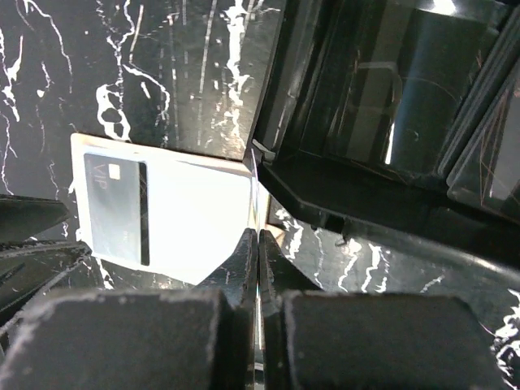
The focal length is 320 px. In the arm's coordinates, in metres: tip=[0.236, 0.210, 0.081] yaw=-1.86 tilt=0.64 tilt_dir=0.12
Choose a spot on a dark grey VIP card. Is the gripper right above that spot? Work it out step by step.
Dark grey VIP card: at (116, 180)
Going straight down, the gripper lands at: (290, 197)
Offset right in the image ≈ -0.129 m
Offset up in the image ≈ 0.006 m
Image right, in the arm's axes = (cos(yaw), sin(yaw)) = (cos(-1.86), sin(-1.86)) = (-0.285, -0.958)
Image up, in the arm's axes = (-sin(yaw), cos(yaw)) = (0.958, -0.285)
Move = offset right × image right + offset up × image up = -0.129 × (-0.285, -0.958) + 0.006 × (0.958, -0.285) = (0.043, 0.122) m
Goal = tip + move = (0.236, 0.210) + (0.043, 0.122) = (0.279, 0.332) m
Distance to move = √(0.043² + 0.122²) = 0.129 m
Lined up (within 0.02 m)? 0.129 ≥ 0.02, so no
